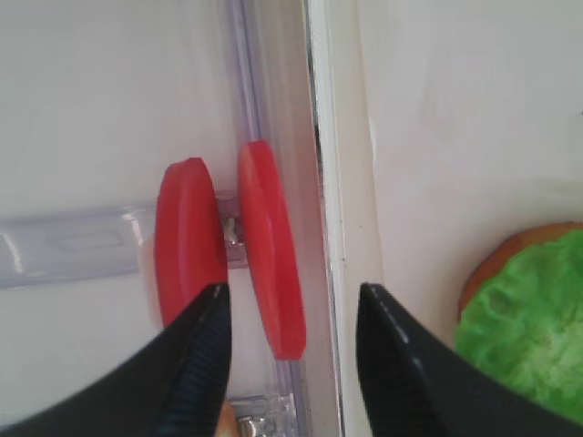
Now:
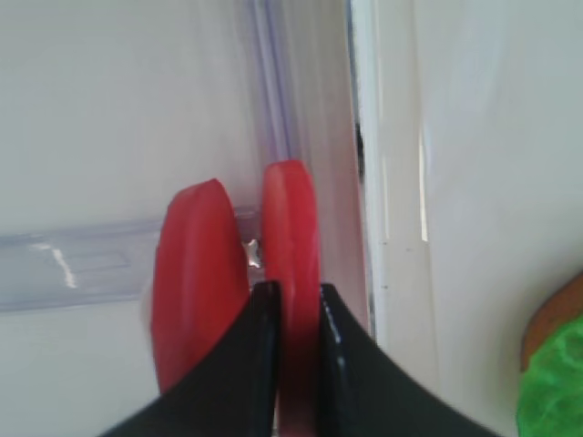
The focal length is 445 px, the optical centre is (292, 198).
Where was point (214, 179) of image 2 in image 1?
[199, 158]
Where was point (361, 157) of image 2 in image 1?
[319, 147]
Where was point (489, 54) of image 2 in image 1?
[417, 64]
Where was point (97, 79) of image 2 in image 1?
[101, 81]
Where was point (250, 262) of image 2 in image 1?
[228, 238]
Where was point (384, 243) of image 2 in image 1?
[341, 221]
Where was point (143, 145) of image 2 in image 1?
[138, 137]
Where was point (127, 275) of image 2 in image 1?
[120, 253]
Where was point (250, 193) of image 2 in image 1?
[229, 178]
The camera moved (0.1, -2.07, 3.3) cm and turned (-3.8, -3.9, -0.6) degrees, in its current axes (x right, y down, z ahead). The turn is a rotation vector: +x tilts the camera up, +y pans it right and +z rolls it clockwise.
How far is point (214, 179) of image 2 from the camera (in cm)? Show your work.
In image 1: (199, 158)
Lens distortion: small
Without the rotation = (199, 158) rotated by (3.8, 3.9, 0.6) degrees = (230, 128)
Disparity in y = 128 - 179 = -51 px
Pixels from centre = 128 - 198 = -70 px
Depth = (focal length * move down - pixels from centre * move ahead) / disparity = (445 * (-2.07) - (-70) * 3.3) / (-51) = (-921.15 - (-231)) / (-51) = -690.15 / (-51) = 13.5 cm
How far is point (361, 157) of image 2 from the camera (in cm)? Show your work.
In image 1: (319, 147)
Lens distortion: small
Without the rotation = (319, 147) rotated by (3.8, 3.9, 0.6) degrees = (351, 117)
Disparity in y = 117 - 157 = -40 px
Pixels from centre = 117 - 198 = -81 px
Depth = (focal length * move down - pixels from centre * move ahead) / disparity = (445 * (-2.07) - (-81) * 3.3) / (-40) = (-921.15 - (-267.3)) / (-40) = -653.85 / (-40) = 16.3 cm
